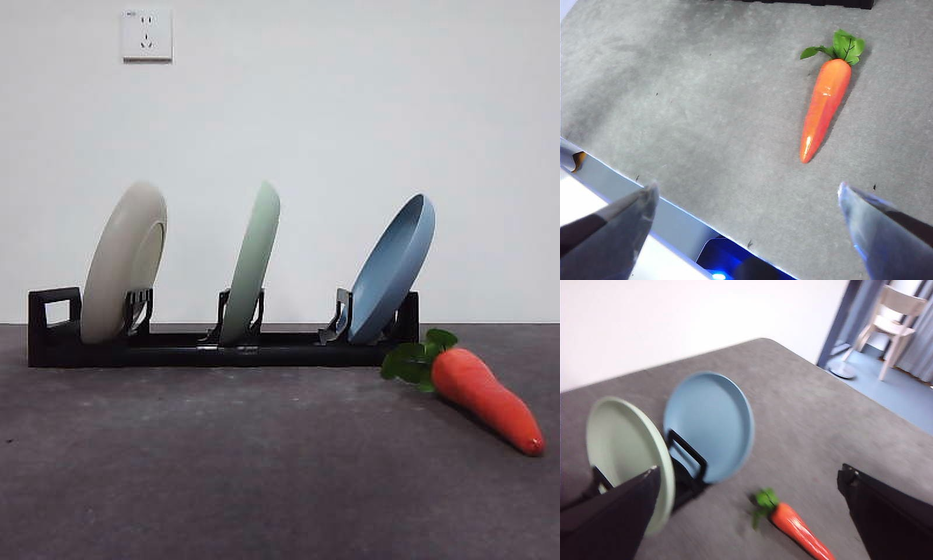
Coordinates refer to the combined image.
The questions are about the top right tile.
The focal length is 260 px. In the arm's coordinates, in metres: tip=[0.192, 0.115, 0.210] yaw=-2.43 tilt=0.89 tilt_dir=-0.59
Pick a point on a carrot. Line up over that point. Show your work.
Carrot: pixel (825, 107)
Spot straight below the gripper: (804, 238)
Offset right in the picture ≈ 0.044 m
Offset up in the picture ≈ 0.147 m
Picture right, in the arm's axes = (cos(yaw), sin(yaw)) = (cos(-2.43), sin(-2.43)) = (-0.757, -0.653)
Picture up, in the arm's axes = (-sin(yaw), cos(yaw)) = (0.653, -0.757)
Move = offset right * picture right + offset up * picture up = 0.044 * (-0.757, -0.653) + 0.147 * (0.653, -0.757) = (0.063, -0.140) m
Target = tip + move = (0.192, 0.115) + (0.063, -0.140) = (0.255, -0.025) m
Length of the move = sqrt(0.063^2 + (-0.140)^2) = 0.154 m
Lined up already (within 0.02 m)? 0.154 >= 0.02, so no
